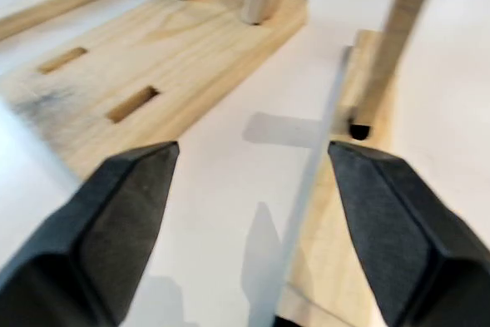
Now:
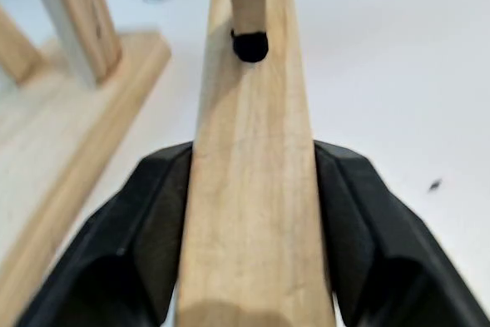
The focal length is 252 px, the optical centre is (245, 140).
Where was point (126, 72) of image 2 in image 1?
[277, 23]
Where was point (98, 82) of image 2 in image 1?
[254, 22]
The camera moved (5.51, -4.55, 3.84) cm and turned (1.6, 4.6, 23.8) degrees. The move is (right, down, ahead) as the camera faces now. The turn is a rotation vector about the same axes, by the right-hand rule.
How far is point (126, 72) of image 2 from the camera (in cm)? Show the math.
In image 1: (277, 23)
Lens distortion: small
Without the rotation = (277, 23) rotated by (-1.6, -4.6, -23.8) degrees = (209, 32)
Parallax in x = 209 - 126 = 83 px
Pixels from centre = 209 - 245 = -36 px
Depth = (focal length × move right - pixels from centre × move ahead) / parallax = (252 × 5.51 - (-36) × 3.84) / 83 = (1388.52 - (-138.24)) / 83 = 1526.76 / 83 = 18.4 cm
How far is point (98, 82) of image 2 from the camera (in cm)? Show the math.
In image 1: (254, 22)
Lens distortion: small
Without the rotation = (254, 22) rotated by (-1.6, -4.6, -23.8) degrees = (188, 40)
Parallax in x = 188 - 98 = 90 px
Pixels from centre = 188 - 245 = -57 px
Depth = (focal length × move right - pixels from centre × move ahead) / parallax = (252 × 5.51 - (-57) × 3.84) / 90 = (1388.52 - (-218.88)) / 90 = 1607.4 / 90 = 17.9 cm
